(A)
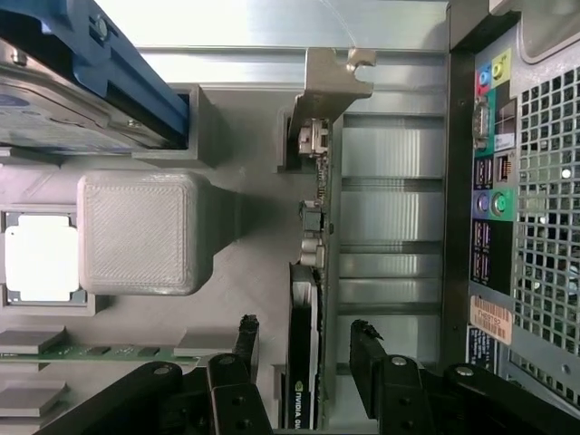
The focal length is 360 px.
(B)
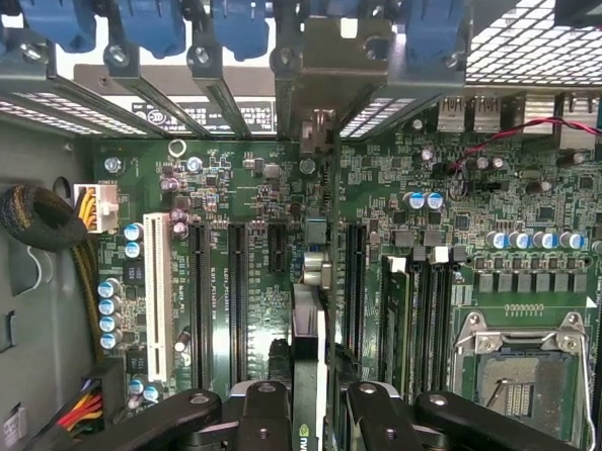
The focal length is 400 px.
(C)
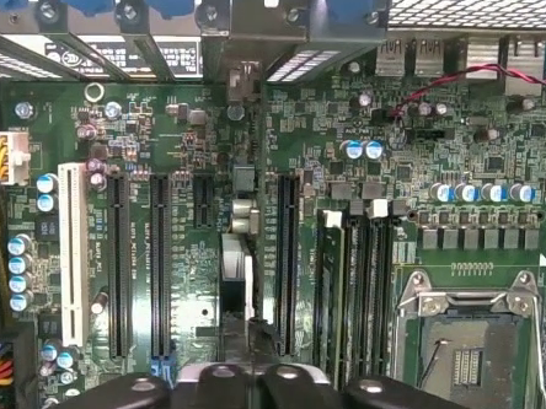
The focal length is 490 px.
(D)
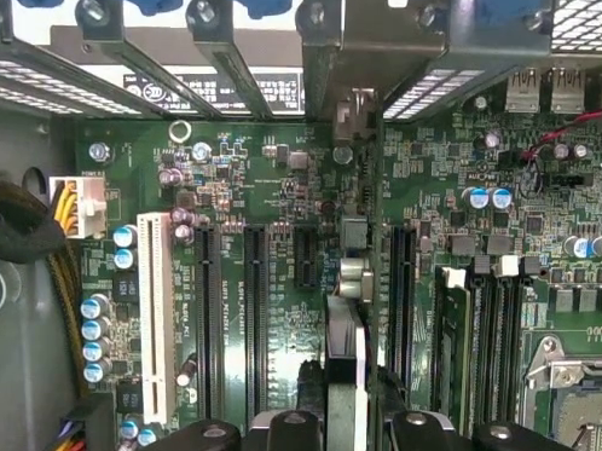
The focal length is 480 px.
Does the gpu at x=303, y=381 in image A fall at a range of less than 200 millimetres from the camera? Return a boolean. true
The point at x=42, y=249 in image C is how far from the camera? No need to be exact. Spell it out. two hundred twenty-four millimetres
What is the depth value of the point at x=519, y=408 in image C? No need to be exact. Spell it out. two hundred sixty-nine millimetres
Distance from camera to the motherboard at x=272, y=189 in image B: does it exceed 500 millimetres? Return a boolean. false
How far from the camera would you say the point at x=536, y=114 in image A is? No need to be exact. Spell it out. one hundred fifty-eight millimetres
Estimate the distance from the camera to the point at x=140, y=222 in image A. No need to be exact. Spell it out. seventy-eight millimetres
